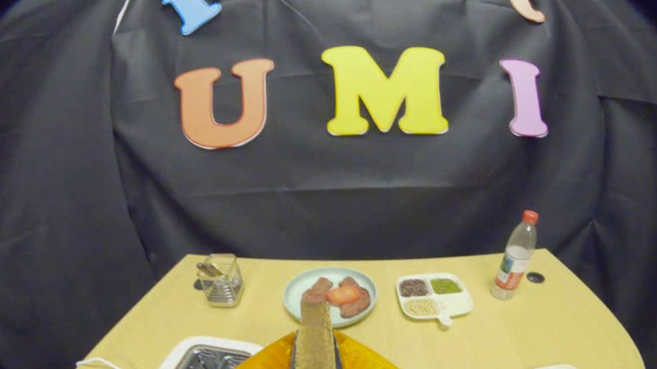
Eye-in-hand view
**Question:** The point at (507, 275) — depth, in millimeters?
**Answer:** It's 460 mm away.

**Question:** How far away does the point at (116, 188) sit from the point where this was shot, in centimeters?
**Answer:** Looks like 70.0 cm.

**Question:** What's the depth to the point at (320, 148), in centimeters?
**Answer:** That's 77.6 cm.

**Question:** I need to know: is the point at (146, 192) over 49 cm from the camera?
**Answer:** yep

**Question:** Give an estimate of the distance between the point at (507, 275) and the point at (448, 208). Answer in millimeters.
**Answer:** Estimated: 354 mm.

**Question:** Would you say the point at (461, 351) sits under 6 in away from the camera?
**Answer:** nope

